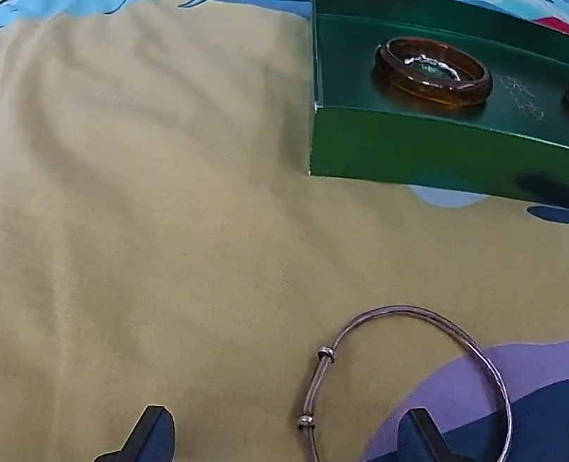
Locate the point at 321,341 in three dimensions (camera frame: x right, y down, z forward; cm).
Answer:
(1.2, 3.5, 13.5)

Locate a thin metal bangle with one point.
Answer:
[510,415]

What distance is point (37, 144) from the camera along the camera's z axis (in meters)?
0.203

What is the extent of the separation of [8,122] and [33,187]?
0.263 ft

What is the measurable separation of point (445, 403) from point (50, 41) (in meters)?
0.372

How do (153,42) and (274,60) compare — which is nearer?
(274,60)

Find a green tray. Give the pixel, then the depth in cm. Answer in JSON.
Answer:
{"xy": [488, 158], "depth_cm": 16.9}

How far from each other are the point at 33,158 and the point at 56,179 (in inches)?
1.11

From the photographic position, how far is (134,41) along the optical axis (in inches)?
11.43

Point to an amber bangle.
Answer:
(432,72)

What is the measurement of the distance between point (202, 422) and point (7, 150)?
0.184 m

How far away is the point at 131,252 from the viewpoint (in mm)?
157

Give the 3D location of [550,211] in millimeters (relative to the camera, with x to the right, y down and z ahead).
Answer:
(124, -13, 177)

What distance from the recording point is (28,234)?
160 millimetres

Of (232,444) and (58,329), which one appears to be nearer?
(232,444)

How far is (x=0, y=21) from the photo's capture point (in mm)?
393

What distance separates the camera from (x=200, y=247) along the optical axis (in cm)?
15.9

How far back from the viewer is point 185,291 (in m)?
0.146

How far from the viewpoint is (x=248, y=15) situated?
323mm

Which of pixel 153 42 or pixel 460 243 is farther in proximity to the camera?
pixel 153 42
